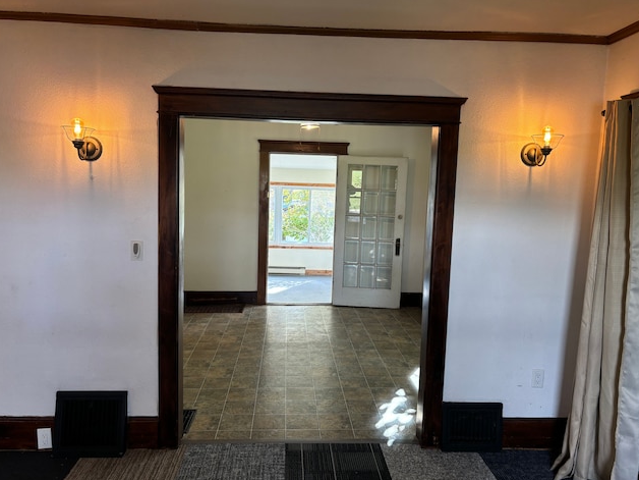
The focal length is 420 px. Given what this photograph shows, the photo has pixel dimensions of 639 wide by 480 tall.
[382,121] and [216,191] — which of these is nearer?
[382,121]

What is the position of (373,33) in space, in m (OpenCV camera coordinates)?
(0.31, -1.18, 2.43)

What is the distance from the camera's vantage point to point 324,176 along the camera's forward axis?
9463 mm

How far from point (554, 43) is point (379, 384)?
2.77 m

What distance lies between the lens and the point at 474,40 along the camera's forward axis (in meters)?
2.46

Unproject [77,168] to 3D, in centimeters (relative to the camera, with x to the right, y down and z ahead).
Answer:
(-138, -41, 243)

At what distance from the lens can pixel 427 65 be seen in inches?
97.7

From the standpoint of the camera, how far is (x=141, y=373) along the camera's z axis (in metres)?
2.56

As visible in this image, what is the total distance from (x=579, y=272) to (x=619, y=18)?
141cm

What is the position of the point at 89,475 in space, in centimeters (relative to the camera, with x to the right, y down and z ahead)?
(-127, 130, 235)

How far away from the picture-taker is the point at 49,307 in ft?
8.19

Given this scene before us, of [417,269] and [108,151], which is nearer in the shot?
[108,151]

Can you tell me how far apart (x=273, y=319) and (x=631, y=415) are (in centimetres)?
386

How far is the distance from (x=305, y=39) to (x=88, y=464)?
108 inches

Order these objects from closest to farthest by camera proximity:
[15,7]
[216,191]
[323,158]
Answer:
[15,7], [216,191], [323,158]

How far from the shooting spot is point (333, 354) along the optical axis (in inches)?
168

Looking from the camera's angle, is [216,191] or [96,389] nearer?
[96,389]

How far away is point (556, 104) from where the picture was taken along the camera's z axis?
252 centimetres

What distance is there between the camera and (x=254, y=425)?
2.91 metres

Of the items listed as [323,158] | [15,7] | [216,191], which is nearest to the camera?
[15,7]

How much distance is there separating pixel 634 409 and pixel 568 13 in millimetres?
2052

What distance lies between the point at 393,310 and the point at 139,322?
401 cm

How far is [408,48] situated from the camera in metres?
2.47
